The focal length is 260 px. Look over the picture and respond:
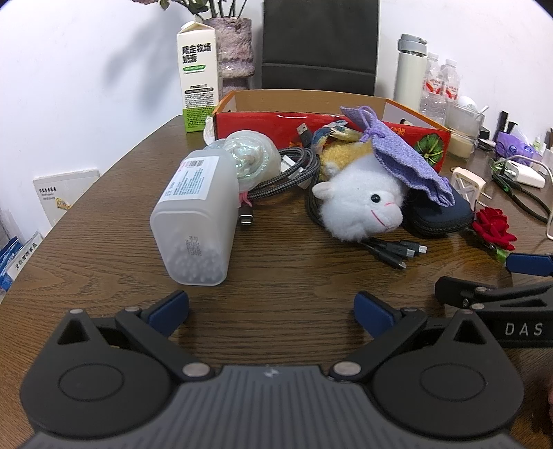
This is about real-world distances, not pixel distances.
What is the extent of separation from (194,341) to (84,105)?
84.9 cm

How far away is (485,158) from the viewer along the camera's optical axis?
446 millimetres

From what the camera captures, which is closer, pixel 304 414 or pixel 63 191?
pixel 304 414

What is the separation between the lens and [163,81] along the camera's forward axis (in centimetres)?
57.1

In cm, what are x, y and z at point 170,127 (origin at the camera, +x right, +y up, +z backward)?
(-22.1, 22.2, -49.1)

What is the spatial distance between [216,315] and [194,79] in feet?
1.353

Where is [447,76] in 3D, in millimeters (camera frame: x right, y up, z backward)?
(482, 430, -496)

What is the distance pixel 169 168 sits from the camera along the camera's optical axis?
31.6 cm

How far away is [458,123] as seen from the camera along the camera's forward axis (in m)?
0.362

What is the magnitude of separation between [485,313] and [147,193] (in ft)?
1.013

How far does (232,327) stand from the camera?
141 millimetres

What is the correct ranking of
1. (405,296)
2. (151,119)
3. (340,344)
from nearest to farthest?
(340,344)
(405,296)
(151,119)

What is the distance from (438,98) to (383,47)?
0.668 feet

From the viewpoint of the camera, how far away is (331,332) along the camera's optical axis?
5.47 inches

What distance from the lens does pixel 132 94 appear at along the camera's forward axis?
1.914 ft

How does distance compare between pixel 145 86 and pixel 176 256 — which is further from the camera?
pixel 145 86

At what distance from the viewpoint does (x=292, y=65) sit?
46.7 centimetres

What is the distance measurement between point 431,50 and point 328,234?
27.45 inches

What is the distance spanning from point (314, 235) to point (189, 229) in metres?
0.108

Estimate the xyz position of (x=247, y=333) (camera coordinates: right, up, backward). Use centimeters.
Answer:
(-1.5, -5.8, -13.9)

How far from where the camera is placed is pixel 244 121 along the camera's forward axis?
0.890 ft

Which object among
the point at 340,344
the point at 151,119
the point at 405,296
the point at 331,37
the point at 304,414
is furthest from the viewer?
the point at 151,119

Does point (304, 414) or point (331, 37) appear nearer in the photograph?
point (304, 414)
